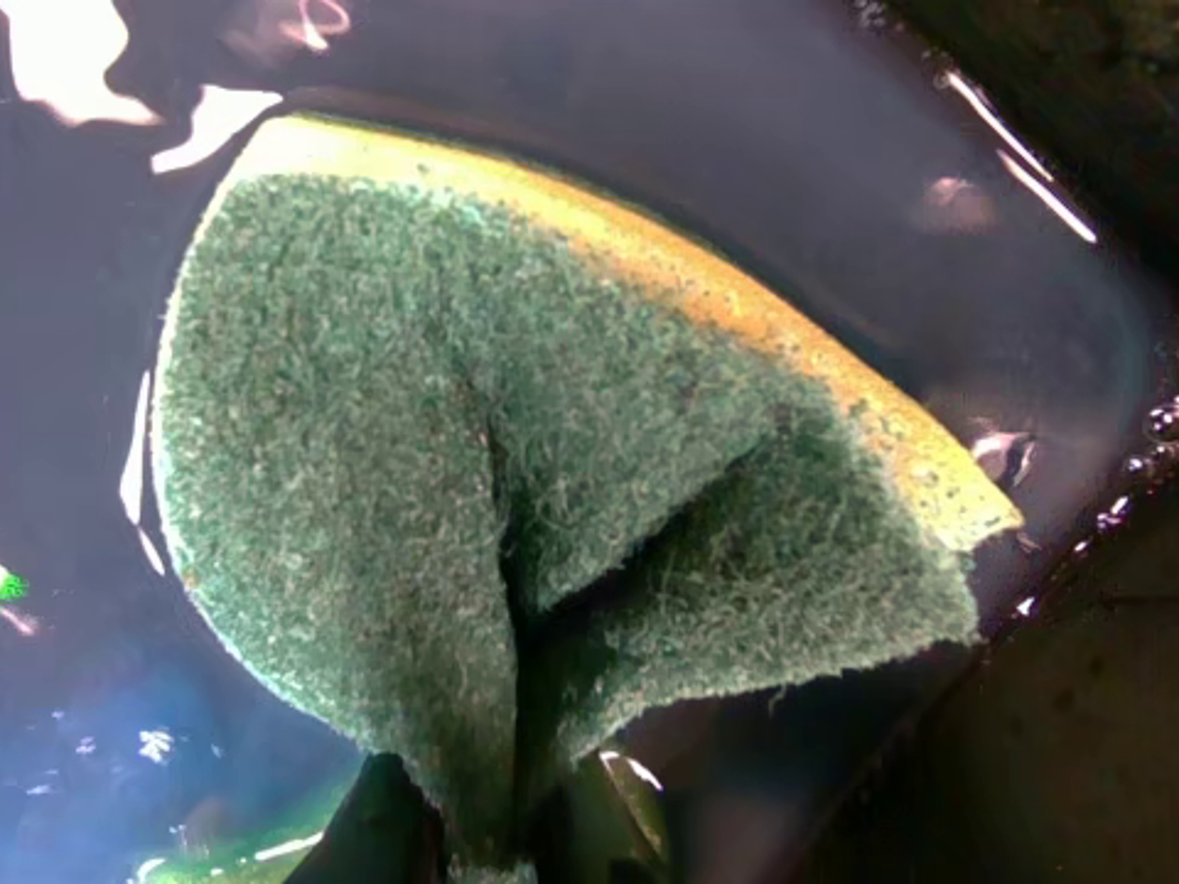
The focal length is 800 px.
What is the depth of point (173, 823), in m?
0.098
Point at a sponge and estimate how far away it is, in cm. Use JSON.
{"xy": [563, 502], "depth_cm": 7.3}
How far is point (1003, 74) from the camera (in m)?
0.072
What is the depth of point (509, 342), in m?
0.067
